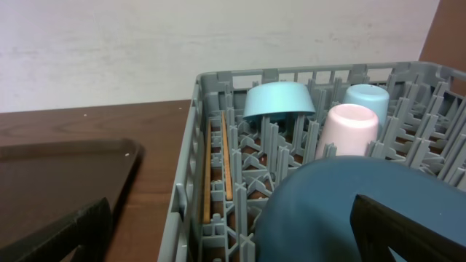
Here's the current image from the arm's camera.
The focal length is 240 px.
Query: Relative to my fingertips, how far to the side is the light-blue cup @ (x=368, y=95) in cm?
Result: right: 19 cm
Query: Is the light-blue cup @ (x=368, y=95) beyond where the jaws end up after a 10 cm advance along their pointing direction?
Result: yes
